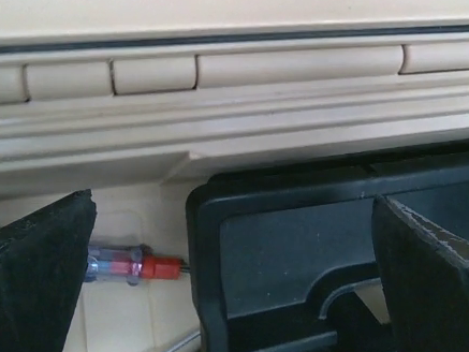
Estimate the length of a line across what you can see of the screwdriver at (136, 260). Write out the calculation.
True span ≈ 2.2 cm
Opposite edges: (135, 285), (137, 246)
Apparent span = √((137 − 135)² + (285 − 246)²) = 39 px
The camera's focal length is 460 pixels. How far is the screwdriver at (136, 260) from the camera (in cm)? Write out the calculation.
Distance = focal length × true span / apparent span = 460 × 2.2 / 39 = 25.9 cm
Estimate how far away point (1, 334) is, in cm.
9.2
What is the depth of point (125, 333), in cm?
26.8
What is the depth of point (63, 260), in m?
0.12
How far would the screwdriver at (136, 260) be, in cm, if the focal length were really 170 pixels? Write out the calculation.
Distance = focal length × true span / apparent span = 170 × 2.2 / 39 = 9.6 cm
